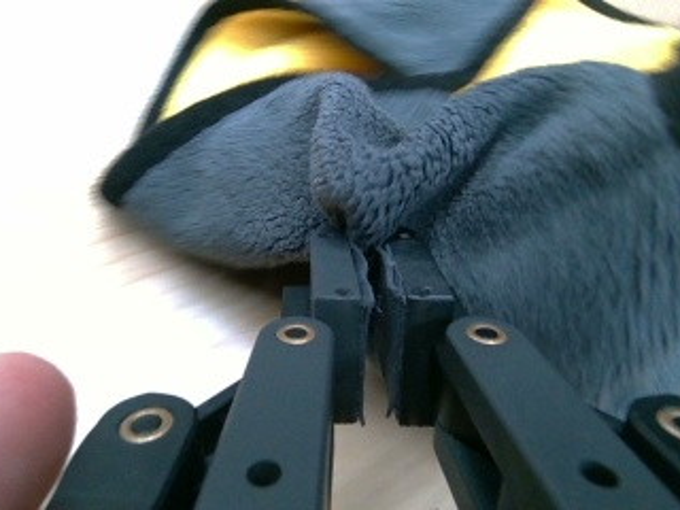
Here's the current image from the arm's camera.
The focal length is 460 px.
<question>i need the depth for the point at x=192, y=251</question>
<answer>approximately 0.135 m</answer>
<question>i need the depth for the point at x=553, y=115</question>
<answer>approximately 0.104 m</answer>
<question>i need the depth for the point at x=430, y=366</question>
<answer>approximately 0.083 m</answer>
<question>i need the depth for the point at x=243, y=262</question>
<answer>approximately 0.119 m</answer>
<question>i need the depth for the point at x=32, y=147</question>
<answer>approximately 0.161 m</answer>
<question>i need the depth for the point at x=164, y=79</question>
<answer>approximately 0.185 m</answer>
